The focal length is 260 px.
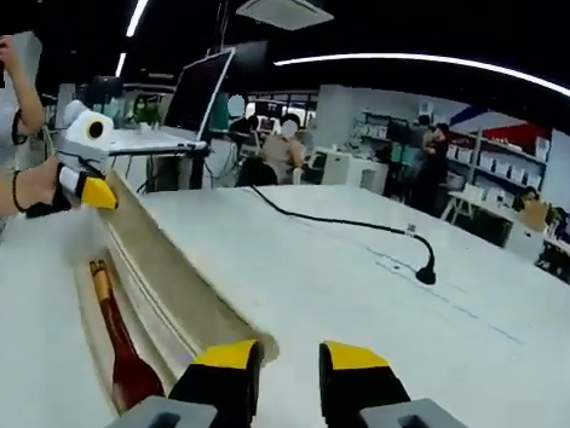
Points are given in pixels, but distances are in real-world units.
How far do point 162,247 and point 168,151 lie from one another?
1.342 feet

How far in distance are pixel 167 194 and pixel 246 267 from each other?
0.344 meters

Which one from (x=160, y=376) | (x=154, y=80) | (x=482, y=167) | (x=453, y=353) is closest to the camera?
(x=160, y=376)

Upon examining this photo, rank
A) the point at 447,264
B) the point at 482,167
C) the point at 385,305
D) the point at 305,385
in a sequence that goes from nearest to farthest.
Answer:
the point at 305,385 → the point at 385,305 → the point at 447,264 → the point at 482,167

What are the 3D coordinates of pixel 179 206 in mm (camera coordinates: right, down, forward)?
(-214, -18, 489)

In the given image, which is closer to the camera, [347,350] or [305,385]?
[347,350]

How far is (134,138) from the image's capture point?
57.4cm

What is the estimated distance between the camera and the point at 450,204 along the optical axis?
8.122ft

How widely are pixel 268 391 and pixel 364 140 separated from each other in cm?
525.1

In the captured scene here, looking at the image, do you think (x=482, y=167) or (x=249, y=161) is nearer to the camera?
(x=249, y=161)

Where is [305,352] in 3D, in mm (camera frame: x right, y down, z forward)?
(18, 121, 200)

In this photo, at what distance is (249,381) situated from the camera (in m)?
0.074

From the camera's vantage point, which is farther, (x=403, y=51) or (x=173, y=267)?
(x=403, y=51)

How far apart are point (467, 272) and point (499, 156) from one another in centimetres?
438.4

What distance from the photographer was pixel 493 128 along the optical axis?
318.5 centimetres

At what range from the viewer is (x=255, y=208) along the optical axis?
0.557 metres

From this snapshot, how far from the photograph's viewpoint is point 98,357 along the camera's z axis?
5.41 inches

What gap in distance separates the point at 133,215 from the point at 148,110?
10.259ft

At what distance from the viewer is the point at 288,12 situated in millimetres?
2368

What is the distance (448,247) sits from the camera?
1.767ft

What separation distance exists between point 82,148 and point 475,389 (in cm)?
51.6

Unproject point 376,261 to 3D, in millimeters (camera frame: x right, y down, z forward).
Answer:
(153, 79, 401)

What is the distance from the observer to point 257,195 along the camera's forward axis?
25.91 inches
